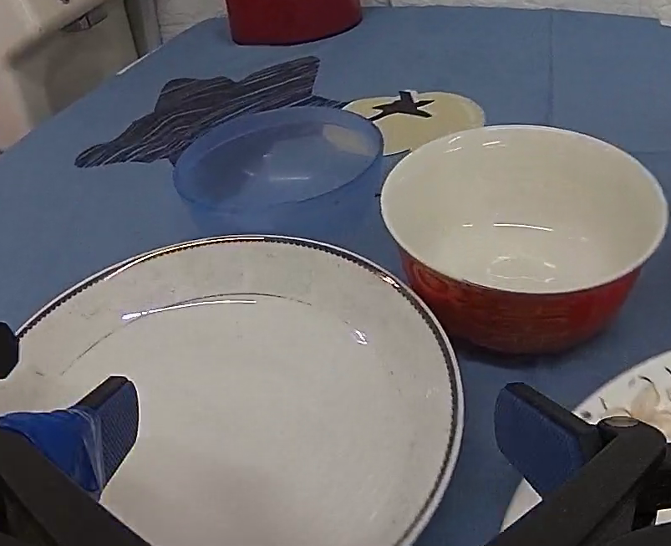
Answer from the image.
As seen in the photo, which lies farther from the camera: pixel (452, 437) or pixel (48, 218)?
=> pixel (48, 218)
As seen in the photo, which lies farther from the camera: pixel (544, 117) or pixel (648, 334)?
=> pixel (544, 117)
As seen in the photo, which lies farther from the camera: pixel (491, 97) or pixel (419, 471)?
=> pixel (491, 97)
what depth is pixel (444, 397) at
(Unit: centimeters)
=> 19.0cm
